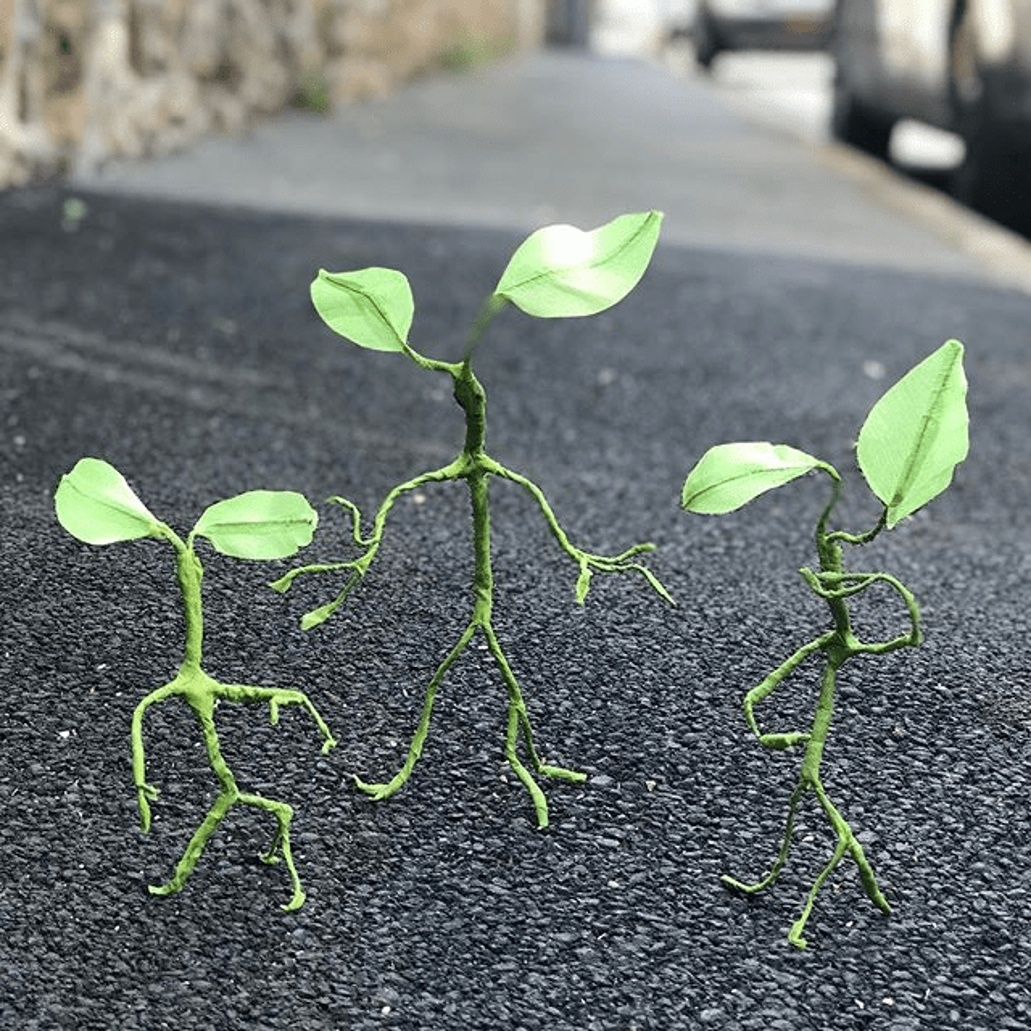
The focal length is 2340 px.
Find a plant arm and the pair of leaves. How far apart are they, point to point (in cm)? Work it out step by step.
Plant arm: at (580, 554), depth ≈ 60.7 cm
Pair of leaves: at (524, 282), depth ≈ 56.0 cm
Offset across the image ≈ 6.8 cm
Depth offset = 60.7 - 56.0 = 4.7 cm
Distance = √(offset across the image² + depth offset²) = √(6.8² + 4.7²) = 8.3 cm
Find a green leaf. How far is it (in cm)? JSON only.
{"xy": [917, 434], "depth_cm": 57.0}
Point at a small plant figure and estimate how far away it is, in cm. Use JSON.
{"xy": [384, 327], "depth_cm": 57.0}
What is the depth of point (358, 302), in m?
0.57
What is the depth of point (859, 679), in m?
0.76
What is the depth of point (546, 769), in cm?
66.4
